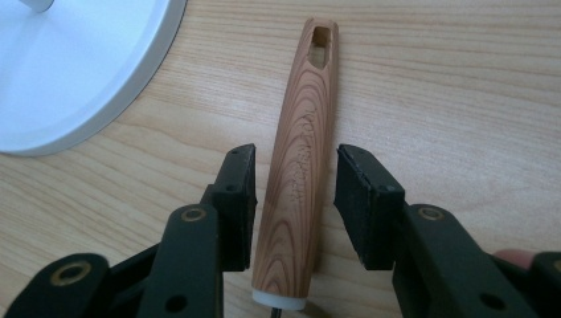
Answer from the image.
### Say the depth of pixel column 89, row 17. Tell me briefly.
Roughly 17.9 centimeters.

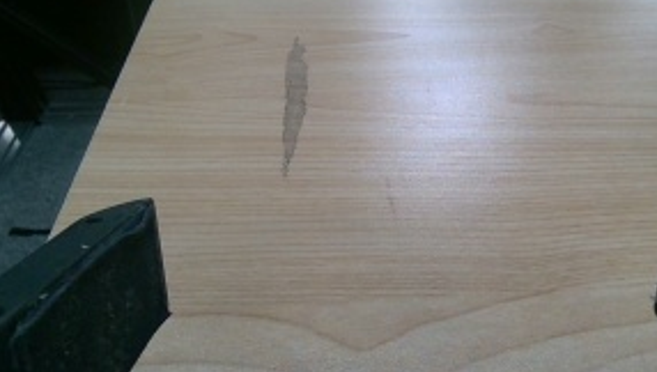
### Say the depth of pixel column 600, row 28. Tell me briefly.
Roughly 24.7 centimeters.

